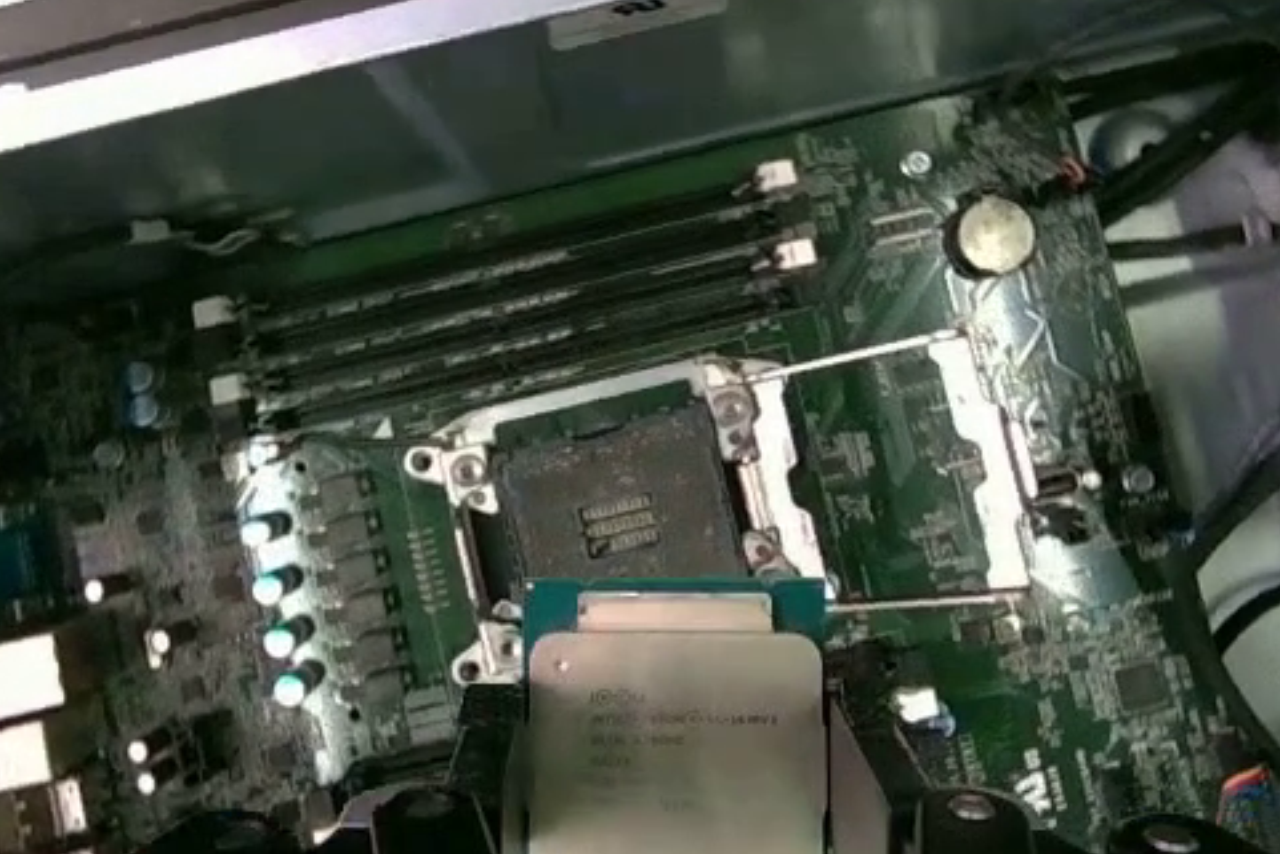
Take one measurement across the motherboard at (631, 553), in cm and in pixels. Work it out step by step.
True span ≈ 28.2 cm
Endpoints: (89, 672), (1158, 439)
Apparent span = √((1158 - 89)² + (672 - 439)²) = 1094 px
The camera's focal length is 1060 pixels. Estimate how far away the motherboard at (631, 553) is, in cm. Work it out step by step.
Distance from the camera = focal length · true span / apparent span = 1060 · 28.2 / 1094 = 27.3 cm
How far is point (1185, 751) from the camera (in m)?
0.269
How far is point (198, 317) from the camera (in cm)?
26.5
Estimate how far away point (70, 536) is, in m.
0.279
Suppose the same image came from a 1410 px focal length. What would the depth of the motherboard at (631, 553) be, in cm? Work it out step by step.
Distance from the camera = focal length · true span / apparent span = 1410 · 28.2 / 1094 = 36.3 cm
